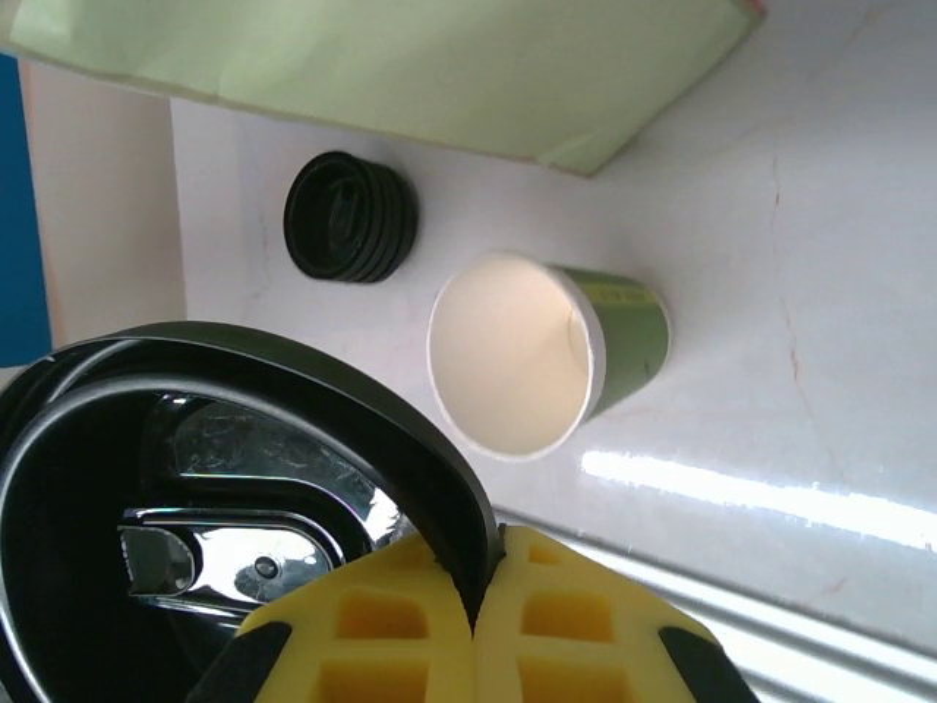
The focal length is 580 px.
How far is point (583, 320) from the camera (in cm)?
21.5
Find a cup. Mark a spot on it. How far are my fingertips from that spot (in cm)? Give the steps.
Where the fingertips would meet: at (473, 557), depth ≈ 9.4 cm
Cup: at (535, 344), depth ≈ 31.8 cm
Ahead = object depth - fingertip depth = 31.8 - 9.4 = 22.4 cm
Right of the fingertips ≈ 3.7 cm
Down from the fingertips ≈ -3.7 cm
Total distance = sqrt(ahead^2 + right^2 + down^2) = sqrt(22.4^2 + 3.7^2 + (-3.7)^2) = 23.0 cm
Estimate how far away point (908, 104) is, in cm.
22.7
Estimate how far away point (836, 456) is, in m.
0.258
